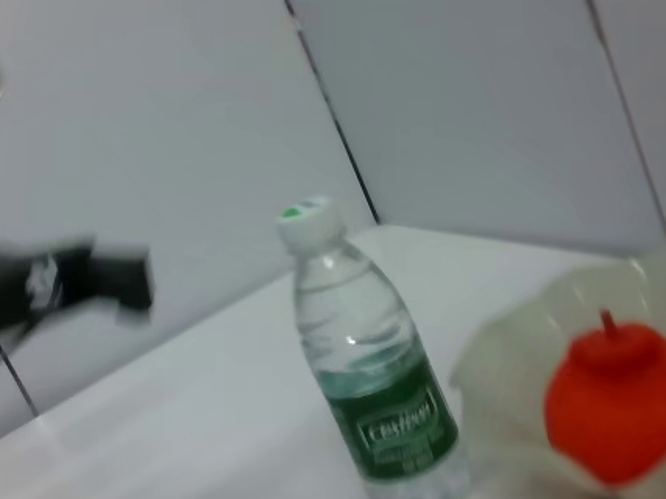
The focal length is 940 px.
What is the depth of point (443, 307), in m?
0.746
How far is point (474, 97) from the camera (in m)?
0.765
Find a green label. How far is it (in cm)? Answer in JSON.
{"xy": [398, 424], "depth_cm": 48.5}
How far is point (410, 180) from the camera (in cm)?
91.5
